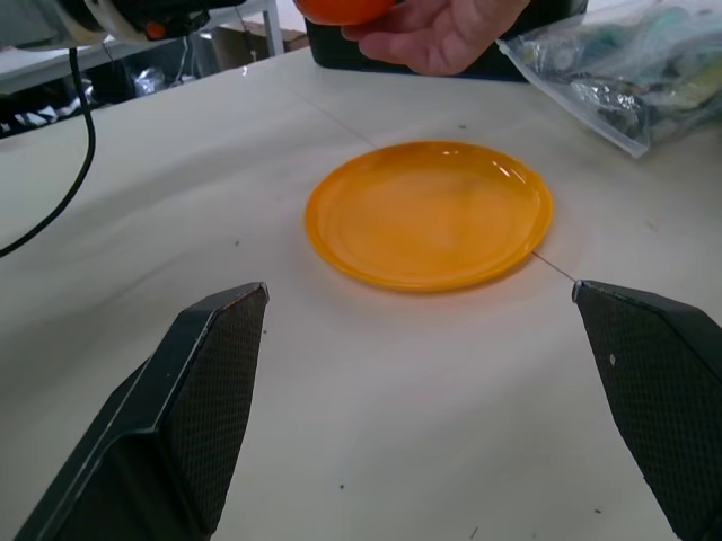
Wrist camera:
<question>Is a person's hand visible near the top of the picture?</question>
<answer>Yes, it is.</answer>
<question>Need depth of the surface at (436, 246) from the camera.</question>
<answer>The surface at (436, 246) appears at a camera distance of 0.345 m.</answer>
<question>Verify: the surface at (196, 393) has smaller depth from the camera than the plate near (430, 212). Reply YES or NO.</question>
<answer>YES</answer>
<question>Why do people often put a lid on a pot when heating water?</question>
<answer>A lid traps heat so the water boils faster.</answer>
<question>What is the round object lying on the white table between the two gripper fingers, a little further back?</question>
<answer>It is an orange plate.</answer>
<question>0.04 m — is the surface at (670, 352) closer than that to the camera? Reply YES or NO.</question>
<answer>NO</answer>
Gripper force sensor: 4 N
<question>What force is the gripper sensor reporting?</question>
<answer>The gripper sensor is reporting 4 N.</answer>
<question>How far does the camera sit from the surface at (429, 178)?</question>
<answer>Looking through the camera, the surface at (429, 178) is about 0.420 m away.</answer>
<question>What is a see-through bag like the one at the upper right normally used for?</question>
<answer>Holding and storing small items.</answer>
